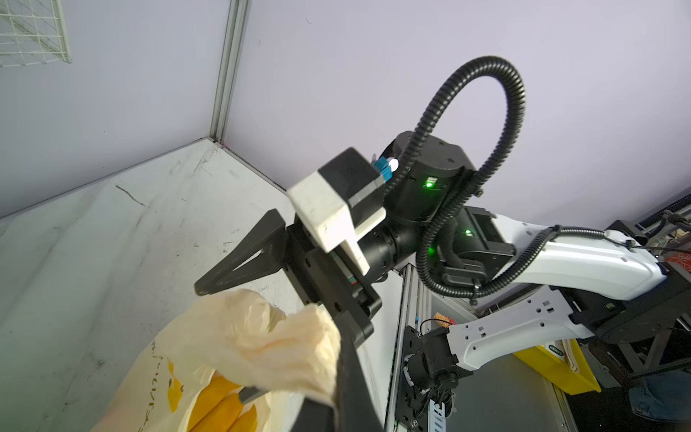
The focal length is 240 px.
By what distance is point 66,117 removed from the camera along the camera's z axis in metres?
0.398

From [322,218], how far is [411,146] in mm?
76

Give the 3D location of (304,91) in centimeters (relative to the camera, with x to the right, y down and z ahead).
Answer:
(-9.0, -29.1, 62.6)

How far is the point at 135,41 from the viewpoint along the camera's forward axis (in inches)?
16.77

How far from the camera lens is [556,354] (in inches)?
27.74

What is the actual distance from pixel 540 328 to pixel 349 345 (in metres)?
0.406

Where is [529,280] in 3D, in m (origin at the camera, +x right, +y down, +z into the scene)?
(0.223, 0.074, 0.284)

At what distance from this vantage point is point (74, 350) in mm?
327

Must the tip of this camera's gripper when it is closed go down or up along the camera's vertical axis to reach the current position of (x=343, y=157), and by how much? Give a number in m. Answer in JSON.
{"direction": "up", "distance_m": 0.080}

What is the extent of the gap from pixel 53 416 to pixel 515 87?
548mm

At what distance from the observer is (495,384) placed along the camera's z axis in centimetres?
64.5

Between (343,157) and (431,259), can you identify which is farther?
(431,259)

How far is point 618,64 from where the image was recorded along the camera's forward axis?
1.431 ft

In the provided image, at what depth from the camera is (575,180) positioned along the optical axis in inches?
21.40

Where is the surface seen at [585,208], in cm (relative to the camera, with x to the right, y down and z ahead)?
(57.5, -0.9, 56.6)

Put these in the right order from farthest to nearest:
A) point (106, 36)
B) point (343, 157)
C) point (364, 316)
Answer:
point (106, 36)
point (364, 316)
point (343, 157)

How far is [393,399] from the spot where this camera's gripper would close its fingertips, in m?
0.513

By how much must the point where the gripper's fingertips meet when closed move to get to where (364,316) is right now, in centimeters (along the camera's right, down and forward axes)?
(1.8, 1.8, 7.9)

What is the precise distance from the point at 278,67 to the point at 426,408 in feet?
2.646

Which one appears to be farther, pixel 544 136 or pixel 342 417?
pixel 544 136

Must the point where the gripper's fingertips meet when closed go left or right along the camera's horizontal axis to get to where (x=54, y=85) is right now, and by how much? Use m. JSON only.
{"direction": "left", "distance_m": 0.426}

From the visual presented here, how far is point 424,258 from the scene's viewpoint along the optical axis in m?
0.230

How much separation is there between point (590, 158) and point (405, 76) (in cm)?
42.9

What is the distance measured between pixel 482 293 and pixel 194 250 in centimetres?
50.1

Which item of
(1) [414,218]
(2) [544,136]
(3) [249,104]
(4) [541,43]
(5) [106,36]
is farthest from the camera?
(3) [249,104]

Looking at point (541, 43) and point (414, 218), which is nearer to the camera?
point (414, 218)

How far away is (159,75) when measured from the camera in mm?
501
